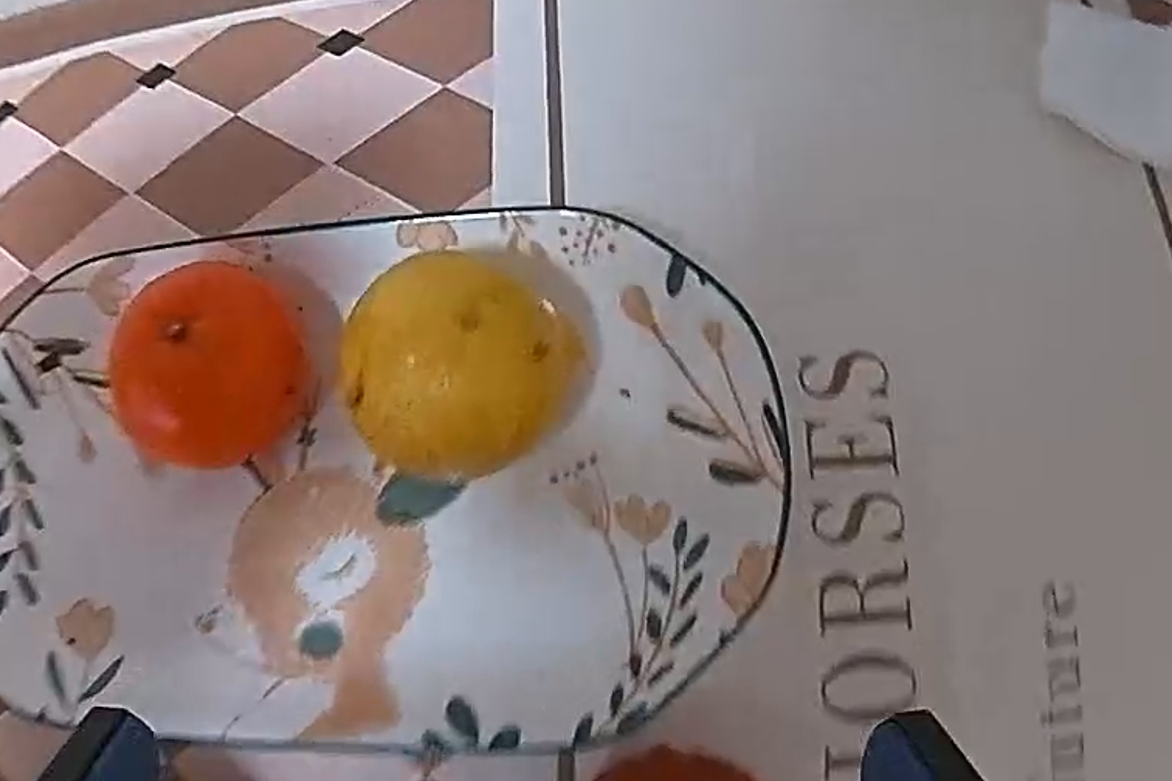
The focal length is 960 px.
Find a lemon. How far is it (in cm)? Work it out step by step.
Pixel: (461, 363)
Edges: (362, 294), (535, 444)
Size in pixels = sqrt((535 - 362)**2 + (444 - 294)**2) = 229 px
Actual size ~ 5.8 cm
Depth = focal length * actual size / size in pixels = 960 * 5.8 / 229 = 24.3 cm
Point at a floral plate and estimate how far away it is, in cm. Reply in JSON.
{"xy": [670, 615], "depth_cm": 25.2}
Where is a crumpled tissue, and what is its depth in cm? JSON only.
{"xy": [1143, 73], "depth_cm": 28.2}
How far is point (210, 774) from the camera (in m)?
0.272
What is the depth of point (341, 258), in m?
0.289
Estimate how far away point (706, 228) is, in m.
0.301
